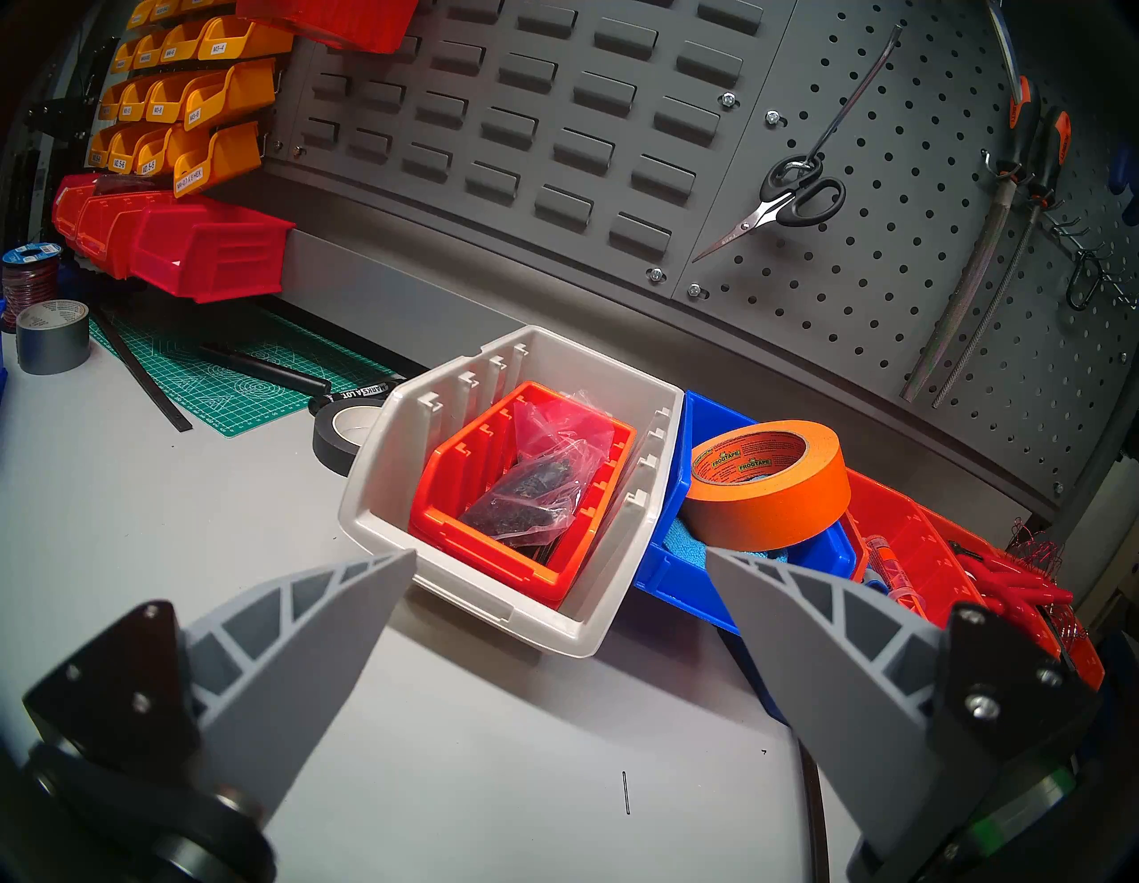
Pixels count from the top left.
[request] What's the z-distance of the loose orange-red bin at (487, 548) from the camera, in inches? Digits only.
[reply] 9.5
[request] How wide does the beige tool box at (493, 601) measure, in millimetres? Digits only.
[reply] 149
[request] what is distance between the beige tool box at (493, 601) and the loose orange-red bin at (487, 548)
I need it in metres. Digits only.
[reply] 0.037
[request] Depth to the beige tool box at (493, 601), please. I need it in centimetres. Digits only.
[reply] 21.1
